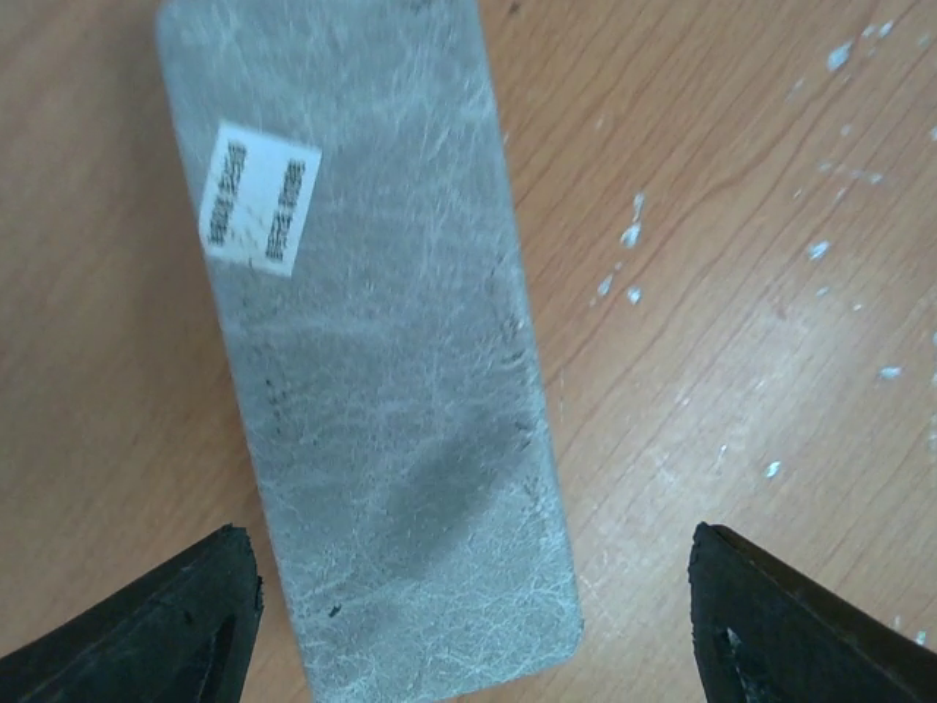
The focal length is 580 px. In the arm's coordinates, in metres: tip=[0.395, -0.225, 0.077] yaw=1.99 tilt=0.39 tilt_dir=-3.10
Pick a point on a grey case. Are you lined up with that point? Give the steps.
Grey case: at (385, 369)
Where the gripper would land: (450, 502)
Error right in the picture ~ -0.014 m
Error up in the picture ~ 0.030 m
Picture right, in the arm's axes = (cos(yaw), sin(yaw)) = (cos(1.99), sin(1.99)) = (-0.407, 0.913)
Picture up, in the arm's axes = (-sin(yaw), cos(yaw)) = (-0.913, -0.407)
Move = error right * picture right + error up * picture up = -0.014 * (-0.407, 0.913) + 0.030 * (-0.913, -0.407) = (-0.022, -0.025) m
New position = tip + move = (0.395, -0.225) + (-0.022, -0.025) = (0.373, -0.250) m
Distance to move = sqrt((-0.022)**2 + (-0.025)**2) = 0.033 m
Lined up (within 0.02 m)? 0.033 >= 0.02, so no
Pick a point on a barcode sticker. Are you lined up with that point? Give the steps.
Barcode sticker: at (261, 175)
Where the gripper would land: (450, 502)
Error right in the picture ~ -0.038 m
Error up in the picture ~ 0.069 m
Picture right, in the arm's axes = (cos(yaw), sin(yaw)) = (cos(1.99), sin(1.99)) = (-0.407, 0.913)
Picture up, in the arm's axes = (-sin(yaw), cos(yaw)) = (-0.913, -0.407)
Move = error right * picture right + error up * picture up = -0.038 * (-0.407, 0.913) + 0.069 * (-0.913, -0.407) = (-0.048, -0.063) m
New position = tip + move = (0.395, -0.225) + (-0.048, -0.063) = (0.347, -0.288) m
Distance to move = sqrt((-0.048)**2 + (-0.063)**2) = 0.079 m
Lined up (within 0.02 m)? 0.079 >= 0.02, so no
